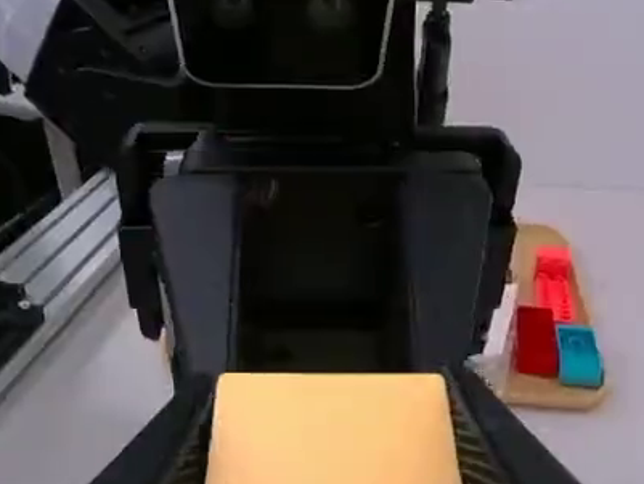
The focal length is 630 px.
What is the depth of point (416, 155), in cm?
15.4
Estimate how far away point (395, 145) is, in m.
0.16
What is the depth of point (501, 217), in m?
0.17
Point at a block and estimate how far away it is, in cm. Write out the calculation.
Pixel: (331, 447)
Opposite edges: (207, 463), (456, 463)
Size in the image = 456 - 207 = 249 px
True size ~ 3.1 cm
Distance = focal length * true size / size in the image = 630 * 3.1 / 249 = 7.8 cm
